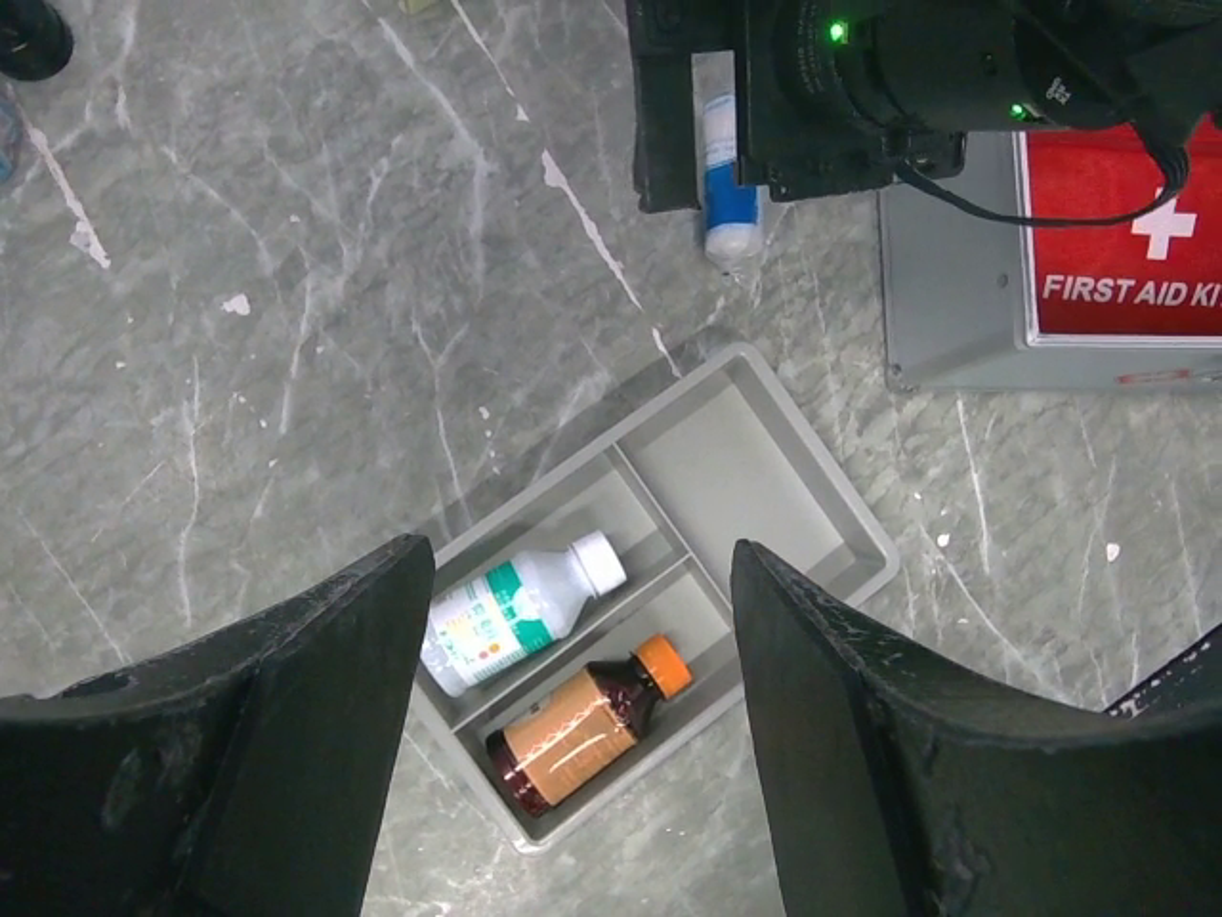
**Judging by the image, how wide do you think the orange-capped bottle at pixel (548, 753) is? No need to be exact.**
Around 4 cm

**how long is the orange-capped bottle at pixel (548, 753) actually, not in the image
No need to be exact.**
Around 10 cm

**Say the depth of the white cap at pixel (596, 554). No need to be exact.**
Around 36 cm

